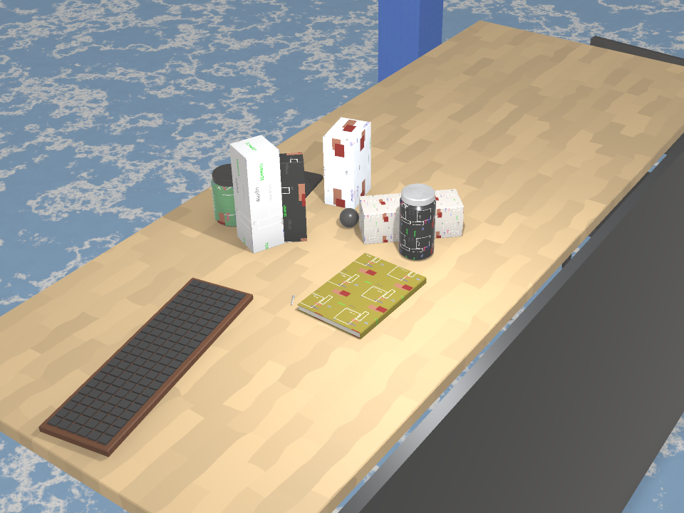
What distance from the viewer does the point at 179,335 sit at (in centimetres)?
168.4

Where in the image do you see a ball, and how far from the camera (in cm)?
(349, 217), 196.3 cm

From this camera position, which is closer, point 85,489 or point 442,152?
point 442,152

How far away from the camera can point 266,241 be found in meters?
1.92

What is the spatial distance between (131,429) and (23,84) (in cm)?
373.6

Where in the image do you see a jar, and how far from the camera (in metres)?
[417,221], 1.833 metres

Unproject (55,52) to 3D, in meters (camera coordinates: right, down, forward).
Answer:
(-1.508, -1.076, 5.184)

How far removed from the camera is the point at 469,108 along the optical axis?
7.992 ft

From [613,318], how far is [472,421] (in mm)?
577

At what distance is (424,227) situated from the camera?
1842 mm

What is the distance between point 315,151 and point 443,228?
455 mm

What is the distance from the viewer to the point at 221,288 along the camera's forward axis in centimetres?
179.4

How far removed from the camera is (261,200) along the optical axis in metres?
1.86

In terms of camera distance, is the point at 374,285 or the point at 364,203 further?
the point at 364,203

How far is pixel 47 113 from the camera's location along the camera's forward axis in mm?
4572

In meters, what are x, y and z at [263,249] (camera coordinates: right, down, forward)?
(-0.154, -0.015, 1.923)

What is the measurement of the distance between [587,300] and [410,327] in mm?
304

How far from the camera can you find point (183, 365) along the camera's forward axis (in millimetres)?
1620

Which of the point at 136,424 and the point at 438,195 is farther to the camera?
the point at 438,195
